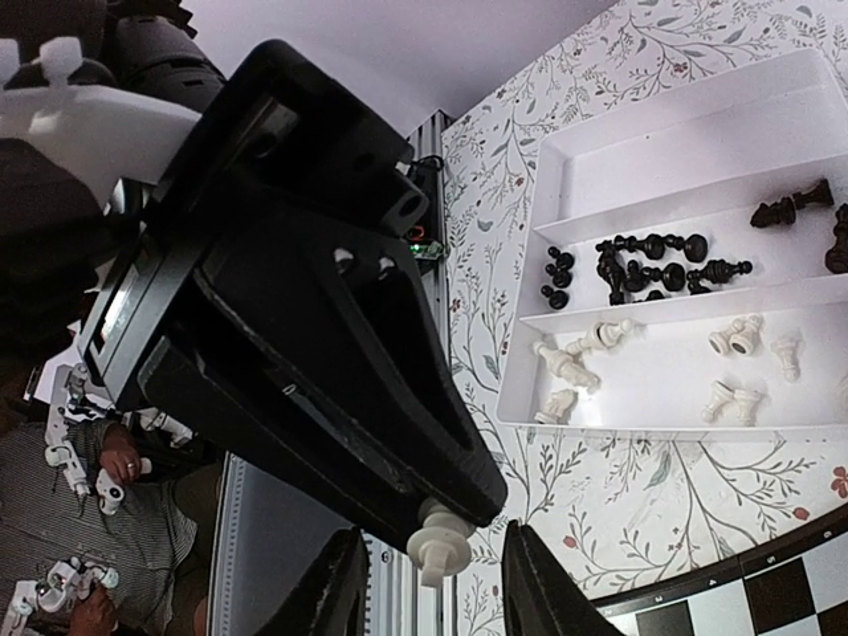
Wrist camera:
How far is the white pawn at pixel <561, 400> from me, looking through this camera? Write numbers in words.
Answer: Three hundred five millimetres.
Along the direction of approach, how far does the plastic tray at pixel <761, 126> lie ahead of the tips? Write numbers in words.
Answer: Two hundred twenty-eight millimetres.
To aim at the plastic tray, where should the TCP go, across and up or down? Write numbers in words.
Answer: Right: two hundred fifty-two millimetres, then up: one hundred seven millimetres.
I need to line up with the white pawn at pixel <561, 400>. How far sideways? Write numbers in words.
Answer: Right: ninety-five millimetres.
